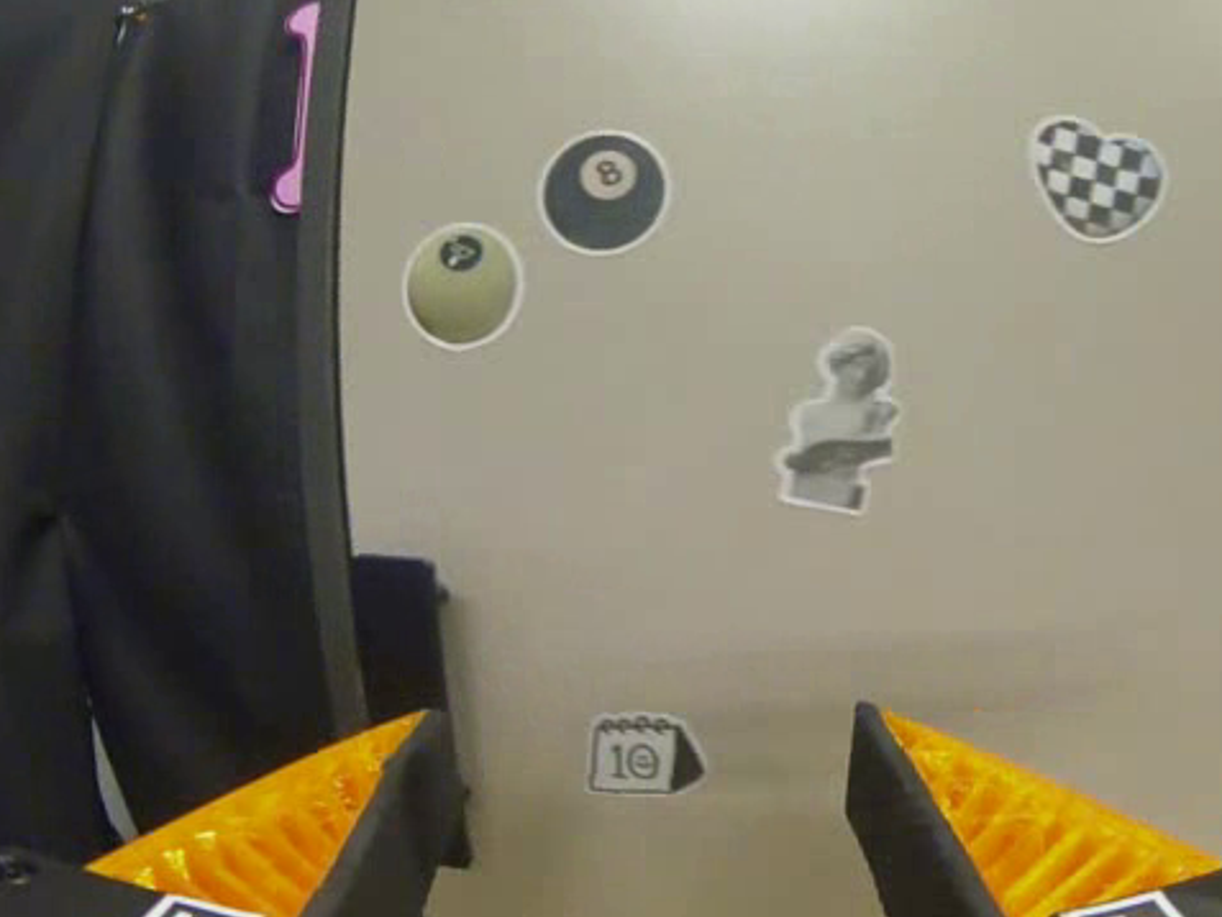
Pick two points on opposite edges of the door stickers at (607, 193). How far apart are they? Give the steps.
True size ~ 4.5 cm
Edges: (541, 193), (667, 193)
Size in pixels = 667 - 541 = 126 px
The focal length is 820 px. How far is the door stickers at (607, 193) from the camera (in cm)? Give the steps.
Depth = focal length * true size / size in pixels = 820 * 4.5 / 126 = 29.3 cm
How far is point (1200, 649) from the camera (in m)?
0.23
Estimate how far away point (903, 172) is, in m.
0.26
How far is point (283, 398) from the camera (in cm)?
84.2
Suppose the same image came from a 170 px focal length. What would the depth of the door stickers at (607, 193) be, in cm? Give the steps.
Depth = focal length * true size / size in pixels = 170 * 4.5 / 126 = 6.1 cm
